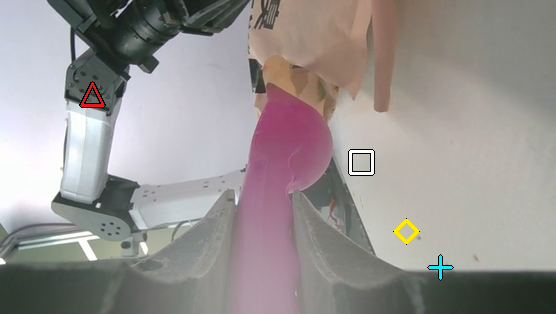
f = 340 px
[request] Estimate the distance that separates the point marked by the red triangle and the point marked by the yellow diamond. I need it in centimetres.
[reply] 38.6cm
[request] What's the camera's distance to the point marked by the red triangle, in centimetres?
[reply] 41.2cm
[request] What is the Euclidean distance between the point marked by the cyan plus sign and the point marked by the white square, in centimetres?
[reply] 18.6cm
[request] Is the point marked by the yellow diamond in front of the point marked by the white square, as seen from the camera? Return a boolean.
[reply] true
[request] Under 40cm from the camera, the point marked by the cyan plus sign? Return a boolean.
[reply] true
